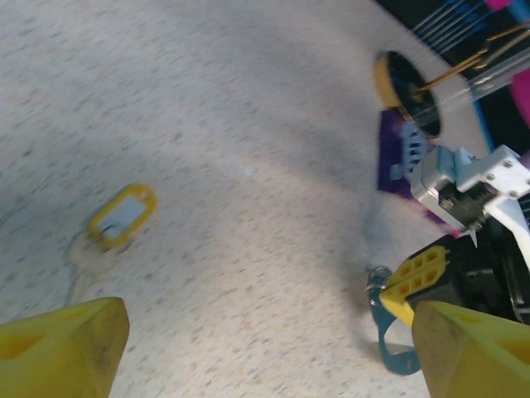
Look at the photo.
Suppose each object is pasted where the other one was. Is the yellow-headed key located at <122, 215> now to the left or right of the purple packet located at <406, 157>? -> Right
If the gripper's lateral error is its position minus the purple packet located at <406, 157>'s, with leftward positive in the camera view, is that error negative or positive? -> Positive
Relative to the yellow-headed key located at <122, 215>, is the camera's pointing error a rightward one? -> Yes
